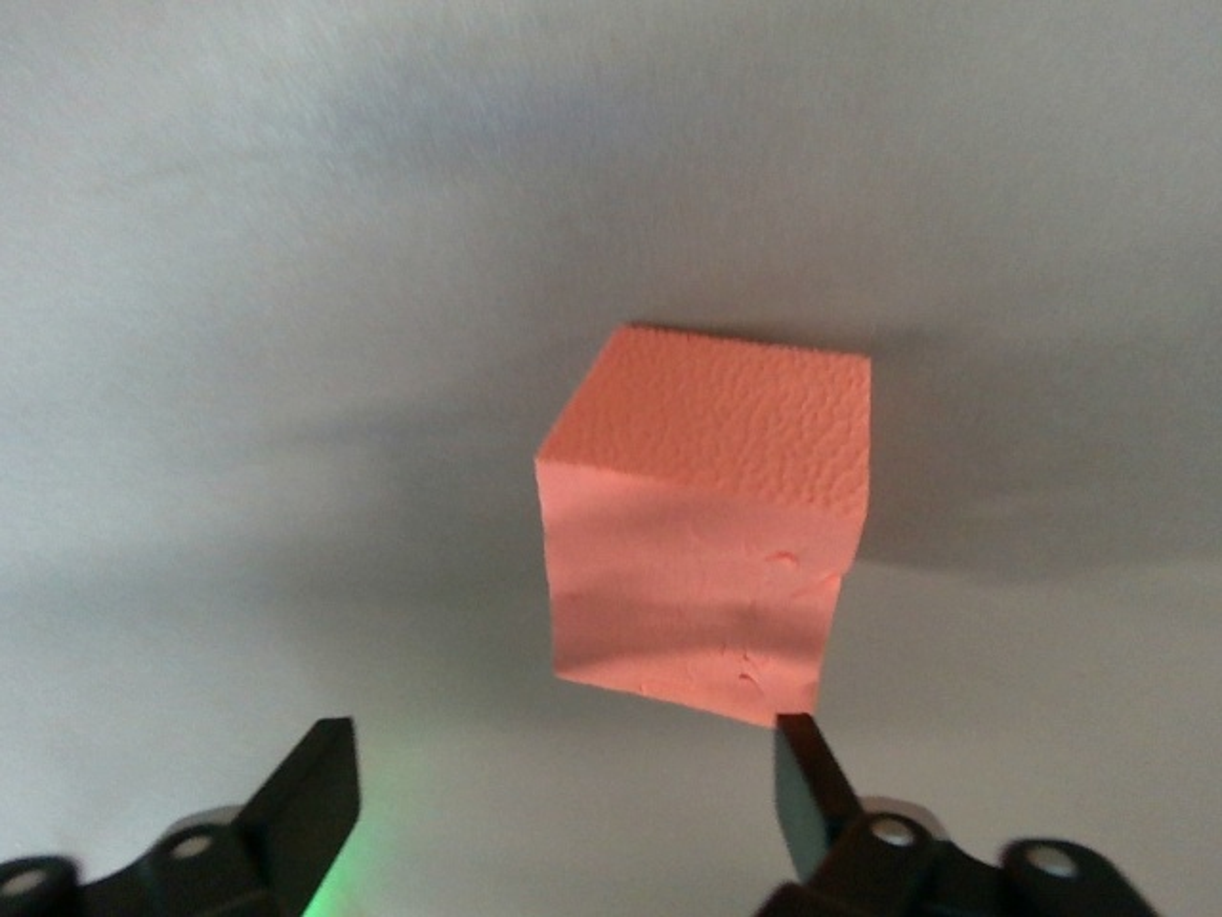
Q1. Would the orange block make it through a 4 inches-wide passage? Write 1 for yes and 0 for no.
A1. 1

Q2. real length of the orange block? [inches] Round it.
A2. 3 inches

Q3. From where this photo was taken, how far away is the orange block? [inches] Round it.
A3. 5 inches

